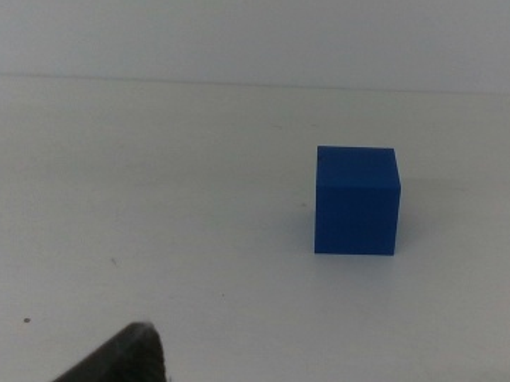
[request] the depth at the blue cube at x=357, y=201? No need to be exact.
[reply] roughly 38 cm
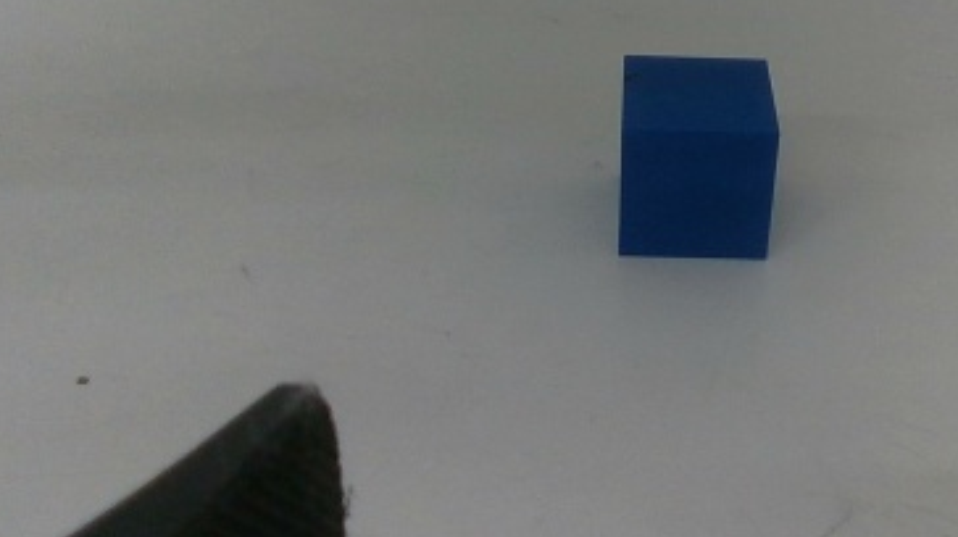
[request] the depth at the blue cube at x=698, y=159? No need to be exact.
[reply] roughly 38 cm
